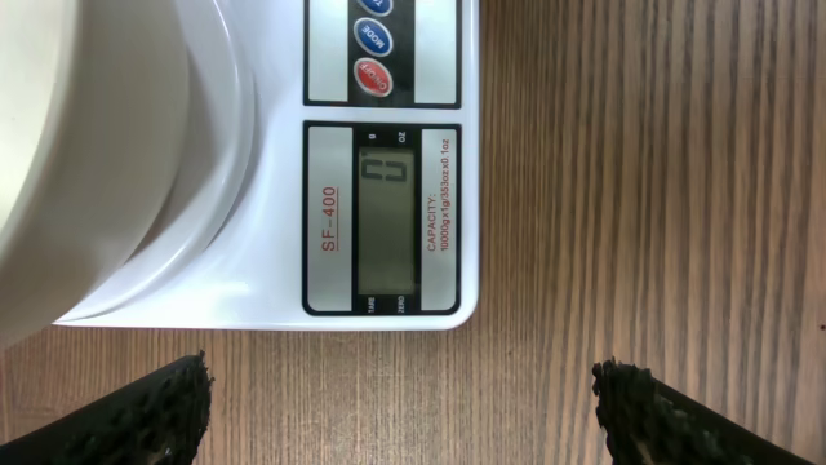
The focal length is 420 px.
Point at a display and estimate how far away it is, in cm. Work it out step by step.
Position in the image: (385, 163)
Opposite edges: (386, 149), (386, 295)
Apparent span = 295 - 149 = 146 px
Actual span ≈ 5.1 cm
Depth = focal length · actual span / apparent span = 420 · 5.1 / 146 = 14.7 cm
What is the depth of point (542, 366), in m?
0.164
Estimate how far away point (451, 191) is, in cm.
14.9
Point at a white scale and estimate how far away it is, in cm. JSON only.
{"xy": [314, 234], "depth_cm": 14.6}
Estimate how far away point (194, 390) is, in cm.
8.9
